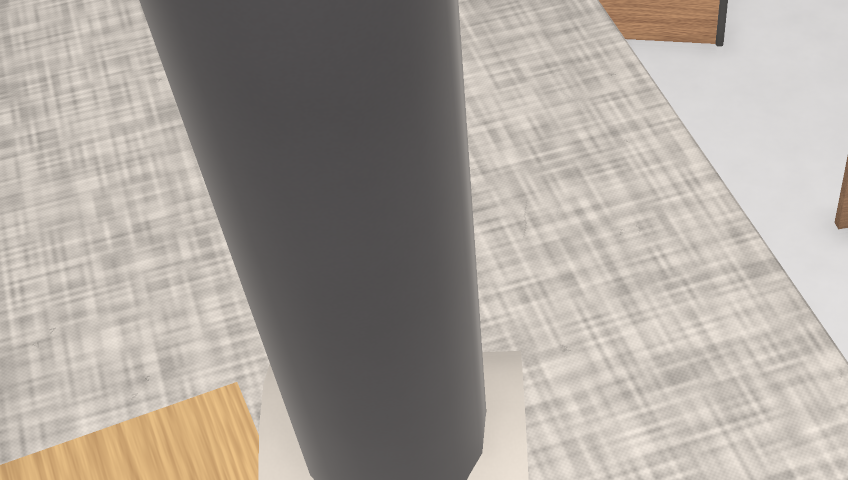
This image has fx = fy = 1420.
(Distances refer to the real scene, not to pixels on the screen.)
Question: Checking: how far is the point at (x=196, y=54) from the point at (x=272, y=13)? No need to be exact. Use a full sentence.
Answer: Measured in 3D, the distance from the point at (x=196, y=54) to the point at (x=272, y=13) is 19 mm.

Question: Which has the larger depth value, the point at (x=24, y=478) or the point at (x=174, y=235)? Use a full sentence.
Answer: Between the point at (x=174, y=235) and the point at (x=24, y=478), the one that lies farther from the camera is the point at (x=174, y=235).

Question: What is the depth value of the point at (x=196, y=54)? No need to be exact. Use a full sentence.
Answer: In this image, the depth of the point at (x=196, y=54) is roughly 212 mm.

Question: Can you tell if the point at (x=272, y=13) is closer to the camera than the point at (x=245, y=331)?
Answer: Yes.

